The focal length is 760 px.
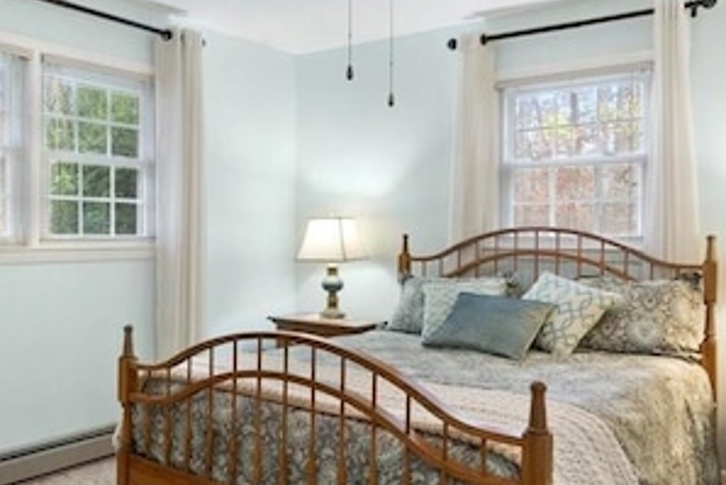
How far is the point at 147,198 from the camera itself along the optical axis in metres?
4.57

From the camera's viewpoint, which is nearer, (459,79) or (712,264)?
(712,264)

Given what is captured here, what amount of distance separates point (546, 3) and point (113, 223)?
2863 mm

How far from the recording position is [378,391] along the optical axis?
2.80 meters

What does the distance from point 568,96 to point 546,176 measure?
0.49 m

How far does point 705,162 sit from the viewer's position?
4.35 m

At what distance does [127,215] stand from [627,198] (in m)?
2.90

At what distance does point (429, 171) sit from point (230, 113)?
140cm

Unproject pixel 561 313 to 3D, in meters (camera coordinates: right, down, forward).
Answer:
(0.90, 0.33, 3.87)

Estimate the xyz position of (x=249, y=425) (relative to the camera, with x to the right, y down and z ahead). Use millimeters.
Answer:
(-424, 669, 2765)

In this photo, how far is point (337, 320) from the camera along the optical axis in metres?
4.96

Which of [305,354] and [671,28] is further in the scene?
[671,28]

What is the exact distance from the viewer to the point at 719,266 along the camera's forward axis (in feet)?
14.1

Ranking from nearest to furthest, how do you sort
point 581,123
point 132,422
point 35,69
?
1. point 132,422
2. point 35,69
3. point 581,123

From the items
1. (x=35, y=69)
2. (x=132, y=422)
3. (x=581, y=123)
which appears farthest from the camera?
(x=581, y=123)

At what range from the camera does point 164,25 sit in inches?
178

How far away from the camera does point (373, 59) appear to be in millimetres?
5370

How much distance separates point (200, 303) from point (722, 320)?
2786 millimetres

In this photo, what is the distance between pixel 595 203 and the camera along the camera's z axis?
4.72 meters

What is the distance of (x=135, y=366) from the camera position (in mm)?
3049

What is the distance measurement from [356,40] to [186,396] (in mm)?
3269

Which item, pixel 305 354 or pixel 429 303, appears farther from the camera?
pixel 429 303

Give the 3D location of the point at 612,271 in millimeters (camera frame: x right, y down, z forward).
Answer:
(1308, 152, 4489)
